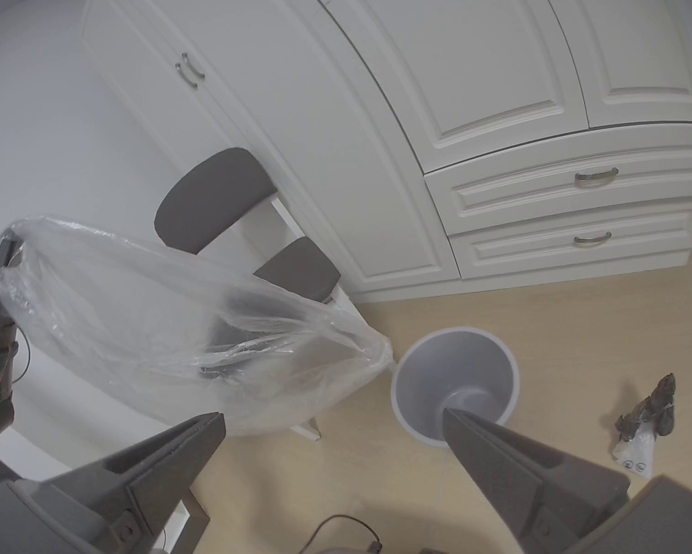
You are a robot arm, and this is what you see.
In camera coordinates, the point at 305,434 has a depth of 0.62 metres.
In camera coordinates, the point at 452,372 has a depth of 0.51 metres.
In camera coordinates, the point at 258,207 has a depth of 0.82 metres.
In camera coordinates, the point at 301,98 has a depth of 0.50 metres.
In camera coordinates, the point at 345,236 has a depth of 0.79 metres.
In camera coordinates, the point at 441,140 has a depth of 0.48 metres.
